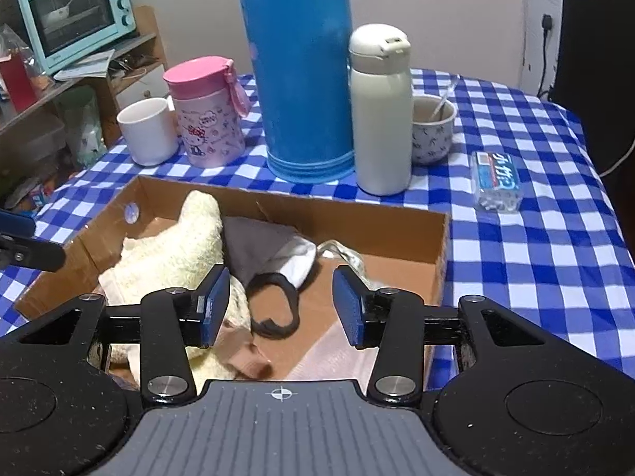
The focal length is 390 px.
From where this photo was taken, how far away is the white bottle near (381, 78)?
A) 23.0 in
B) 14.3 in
B)
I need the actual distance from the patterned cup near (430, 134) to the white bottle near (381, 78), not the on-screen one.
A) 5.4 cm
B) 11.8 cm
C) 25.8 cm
B)
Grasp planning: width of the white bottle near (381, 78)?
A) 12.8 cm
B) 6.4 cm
B)
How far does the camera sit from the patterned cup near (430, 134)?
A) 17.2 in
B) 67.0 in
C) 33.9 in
A)
